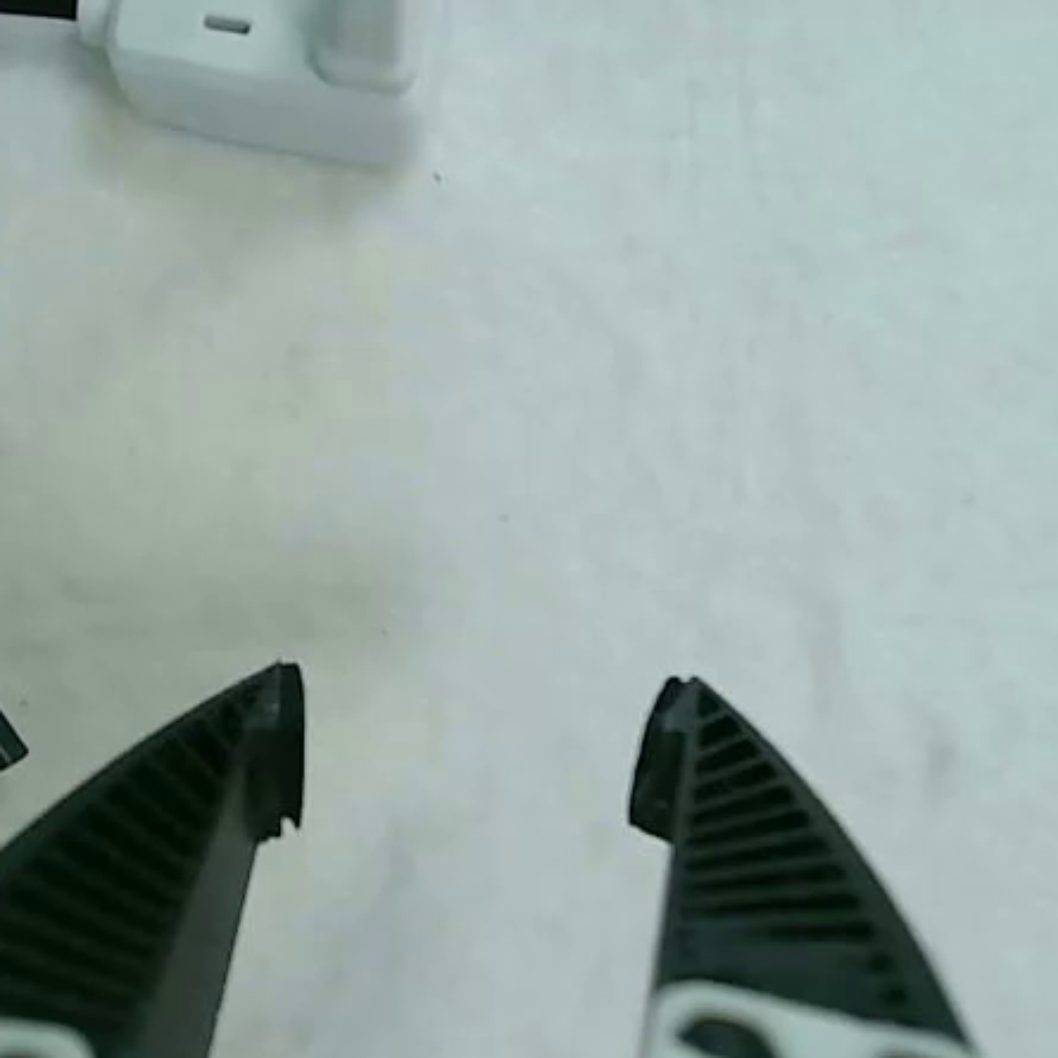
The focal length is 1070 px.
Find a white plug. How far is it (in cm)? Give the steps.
Location: (260, 72)
Edges: (120, 84), (414, 84)
Apparent size = 414 - 120 = 294 px
Physical size ≈ 4.9 cm
Depth = focal length · physical size / apparent size = 1070 · 4.9 / 294 = 17.8 cm
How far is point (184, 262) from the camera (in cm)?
17.8
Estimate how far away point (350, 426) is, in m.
0.176
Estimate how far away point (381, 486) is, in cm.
17.5
